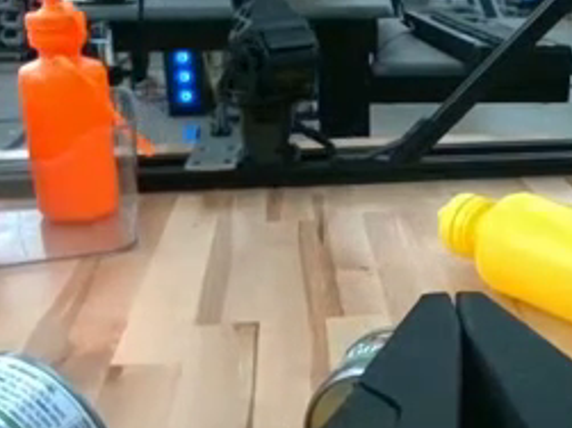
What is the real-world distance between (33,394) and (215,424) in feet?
0.423

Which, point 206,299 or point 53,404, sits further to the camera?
point 206,299

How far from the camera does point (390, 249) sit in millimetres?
606

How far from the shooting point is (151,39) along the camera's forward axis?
994mm

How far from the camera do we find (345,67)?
107.1 centimetres

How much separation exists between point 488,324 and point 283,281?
47.4cm

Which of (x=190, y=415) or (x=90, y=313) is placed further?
(x=90, y=313)

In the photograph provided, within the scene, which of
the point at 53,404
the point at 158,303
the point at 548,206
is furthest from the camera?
the point at 158,303

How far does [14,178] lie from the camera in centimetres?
63.1

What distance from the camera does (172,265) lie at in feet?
1.972

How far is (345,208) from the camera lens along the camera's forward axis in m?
0.699

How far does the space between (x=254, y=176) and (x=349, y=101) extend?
1.193ft

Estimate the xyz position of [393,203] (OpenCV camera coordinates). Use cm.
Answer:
(10.5, -1.0, 70.7)

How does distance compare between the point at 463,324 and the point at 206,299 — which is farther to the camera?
the point at 206,299

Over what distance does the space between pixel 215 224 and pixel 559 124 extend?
1.734 feet

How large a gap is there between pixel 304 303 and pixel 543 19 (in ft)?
1.402

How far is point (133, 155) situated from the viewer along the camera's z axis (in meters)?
0.653

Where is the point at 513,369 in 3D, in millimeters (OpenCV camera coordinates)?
(24, 17, 77)

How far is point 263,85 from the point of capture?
0.721 metres

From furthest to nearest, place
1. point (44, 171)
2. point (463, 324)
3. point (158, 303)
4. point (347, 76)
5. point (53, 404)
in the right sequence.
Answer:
point (347, 76)
point (44, 171)
point (158, 303)
point (53, 404)
point (463, 324)

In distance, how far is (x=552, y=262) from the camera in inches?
17.48

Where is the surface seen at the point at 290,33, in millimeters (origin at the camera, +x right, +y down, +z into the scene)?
(6, -176, 718)

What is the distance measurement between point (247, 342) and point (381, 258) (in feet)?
0.508
